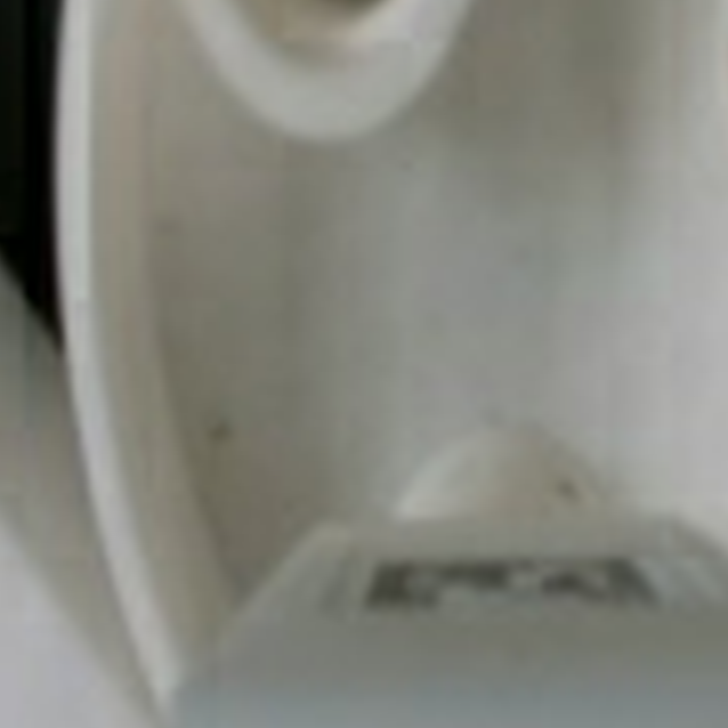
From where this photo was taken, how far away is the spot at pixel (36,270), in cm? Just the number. 15.8
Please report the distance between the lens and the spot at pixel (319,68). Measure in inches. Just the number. 5.1
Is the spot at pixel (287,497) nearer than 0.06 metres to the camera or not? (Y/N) N.
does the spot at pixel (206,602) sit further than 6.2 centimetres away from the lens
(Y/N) Y.
